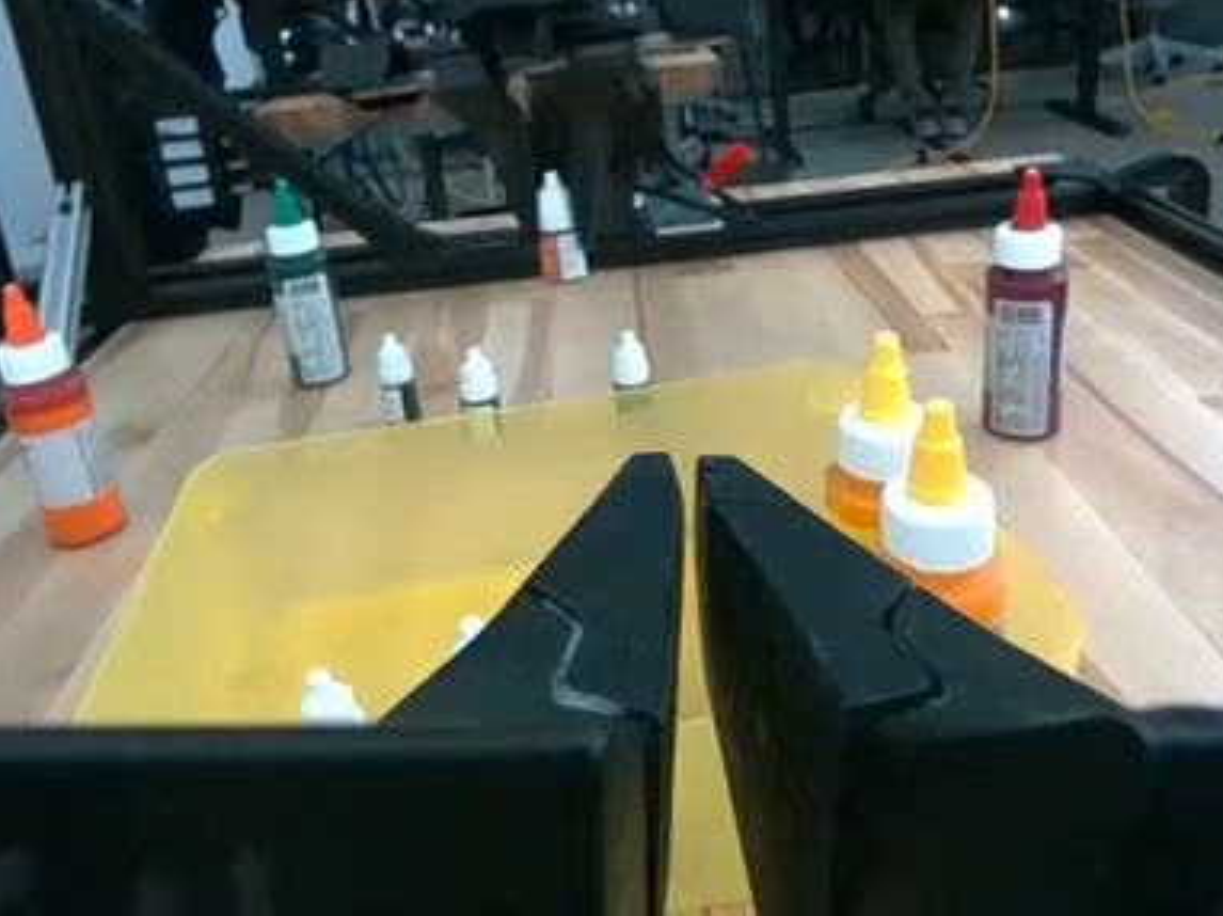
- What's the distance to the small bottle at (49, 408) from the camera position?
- 44.4 centimeters, roughly.
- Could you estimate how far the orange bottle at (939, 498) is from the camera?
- Its depth is about 25.4 centimeters.
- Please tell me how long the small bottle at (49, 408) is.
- Roughly 11.9 centimeters.
